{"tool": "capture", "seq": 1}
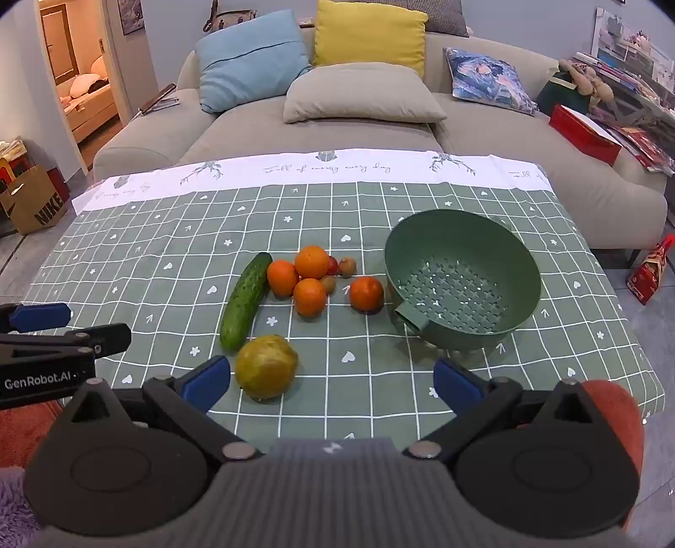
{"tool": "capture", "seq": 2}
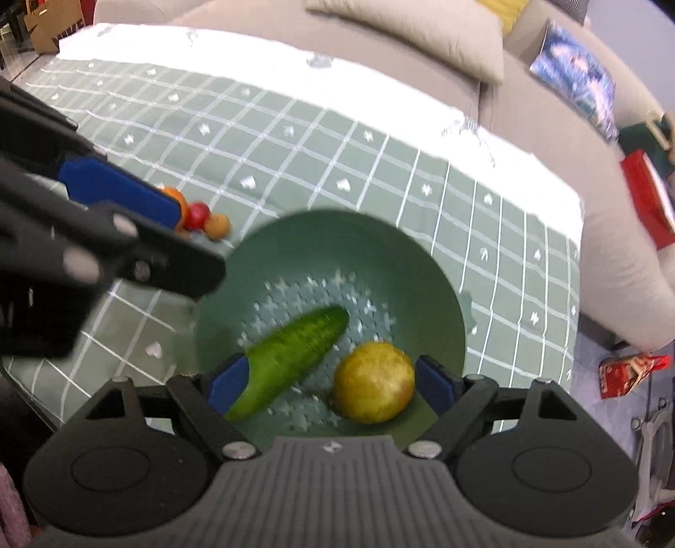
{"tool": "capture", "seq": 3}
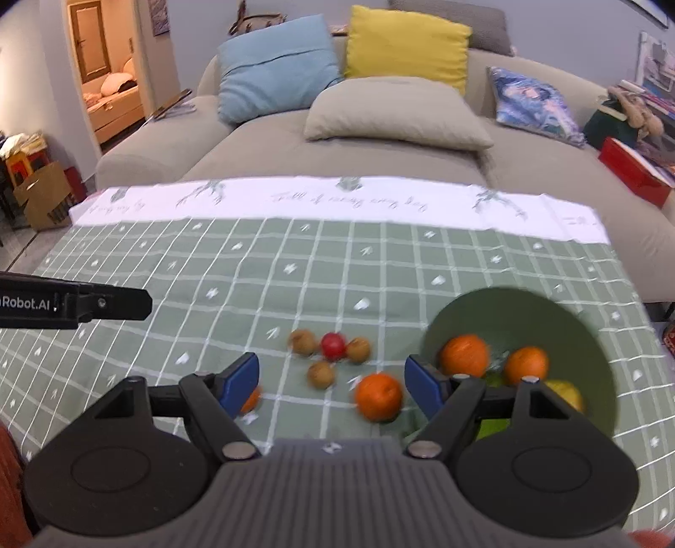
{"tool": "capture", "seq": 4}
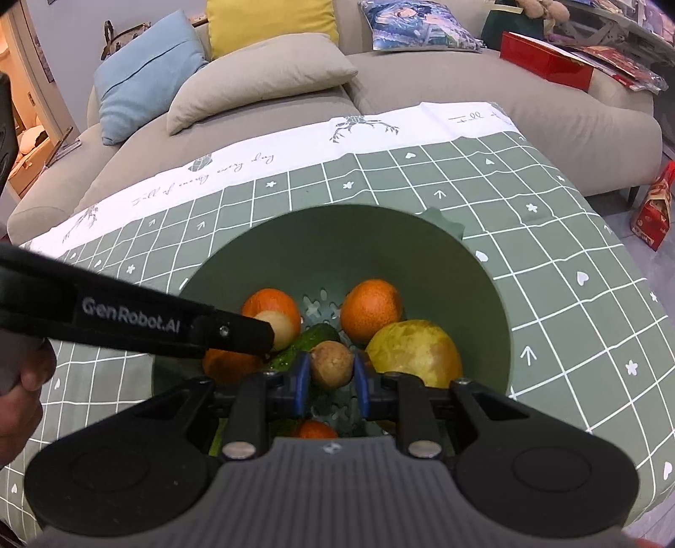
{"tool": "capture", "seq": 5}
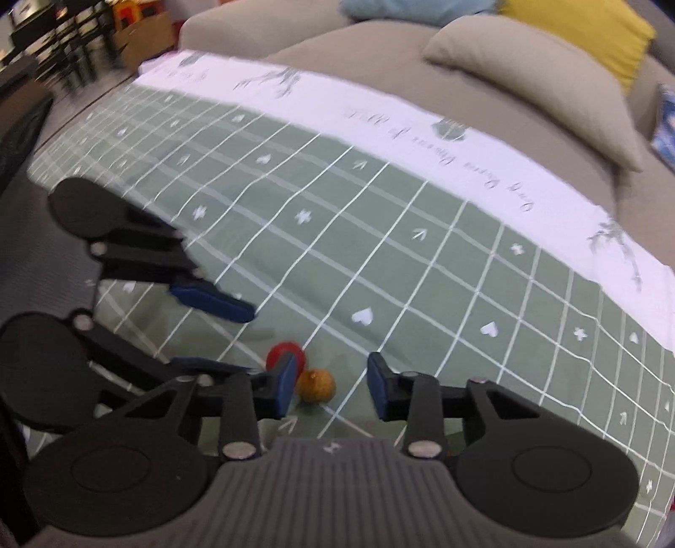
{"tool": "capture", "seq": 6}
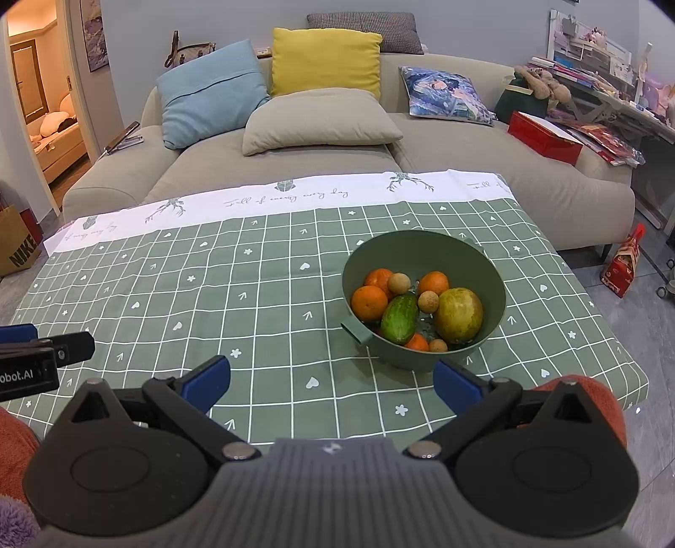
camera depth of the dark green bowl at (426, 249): 42.1 centimeters
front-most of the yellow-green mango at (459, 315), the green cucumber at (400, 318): the green cucumber
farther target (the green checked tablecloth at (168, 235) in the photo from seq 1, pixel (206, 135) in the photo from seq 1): pixel (206, 135) in the photo from seq 1
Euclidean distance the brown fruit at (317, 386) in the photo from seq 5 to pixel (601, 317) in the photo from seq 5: 29.5 centimeters
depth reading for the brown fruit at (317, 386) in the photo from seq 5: 19.9 centimeters
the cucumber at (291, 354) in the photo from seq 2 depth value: 21.4 centimeters
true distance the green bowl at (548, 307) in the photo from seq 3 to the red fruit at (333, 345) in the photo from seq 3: 21.9 centimeters
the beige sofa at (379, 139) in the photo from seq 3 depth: 69.8 centimeters
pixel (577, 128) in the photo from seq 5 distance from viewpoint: 36.2 centimeters
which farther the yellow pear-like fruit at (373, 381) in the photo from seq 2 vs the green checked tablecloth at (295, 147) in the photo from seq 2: the green checked tablecloth
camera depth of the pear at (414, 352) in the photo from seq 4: 15.9 centimeters
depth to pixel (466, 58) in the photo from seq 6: 114.2 centimeters
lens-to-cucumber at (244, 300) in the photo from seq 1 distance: 37.5 centimeters
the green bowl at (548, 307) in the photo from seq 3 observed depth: 25.5 centimeters
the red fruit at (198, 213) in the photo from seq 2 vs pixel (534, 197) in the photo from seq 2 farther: pixel (534, 197) in the photo from seq 2
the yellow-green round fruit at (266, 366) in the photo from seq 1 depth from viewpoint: 28.9 centimeters
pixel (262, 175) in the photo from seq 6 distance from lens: 74.9 centimeters
